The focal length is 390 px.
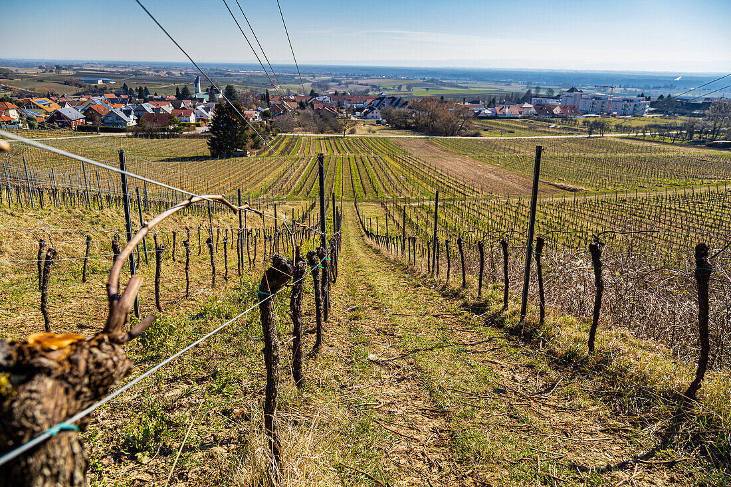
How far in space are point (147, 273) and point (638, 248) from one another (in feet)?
64.3

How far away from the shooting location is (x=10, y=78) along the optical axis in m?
59.3

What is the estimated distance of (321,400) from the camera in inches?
178

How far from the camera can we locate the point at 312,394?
4629mm

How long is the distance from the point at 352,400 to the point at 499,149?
73.7 m

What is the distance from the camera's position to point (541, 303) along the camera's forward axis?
20.8 feet

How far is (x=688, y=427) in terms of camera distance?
12.6 ft

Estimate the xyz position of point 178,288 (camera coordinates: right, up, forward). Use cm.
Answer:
(-449, -109, 938)

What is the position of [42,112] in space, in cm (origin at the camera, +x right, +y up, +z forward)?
(-3713, 1503, 4481)

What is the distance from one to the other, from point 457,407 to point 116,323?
3874 millimetres

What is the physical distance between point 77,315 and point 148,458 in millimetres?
4485

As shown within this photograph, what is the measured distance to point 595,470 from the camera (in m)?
3.54

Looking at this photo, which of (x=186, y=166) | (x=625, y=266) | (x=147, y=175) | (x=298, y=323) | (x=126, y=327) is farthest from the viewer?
(x=186, y=166)

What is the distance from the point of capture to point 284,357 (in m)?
5.39

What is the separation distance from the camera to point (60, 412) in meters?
1.33

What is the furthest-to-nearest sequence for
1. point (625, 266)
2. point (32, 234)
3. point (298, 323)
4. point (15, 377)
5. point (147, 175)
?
point (147, 175)
point (32, 234)
point (625, 266)
point (298, 323)
point (15, 377)

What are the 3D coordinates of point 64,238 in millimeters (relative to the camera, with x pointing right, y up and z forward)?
(-8936, 138, 11570)

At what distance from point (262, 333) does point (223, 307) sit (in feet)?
4.65

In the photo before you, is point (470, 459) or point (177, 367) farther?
point (177, 367)

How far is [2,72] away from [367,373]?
6849 centimetres

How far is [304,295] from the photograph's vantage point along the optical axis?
877 centimetres

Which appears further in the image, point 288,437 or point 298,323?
point 298,323
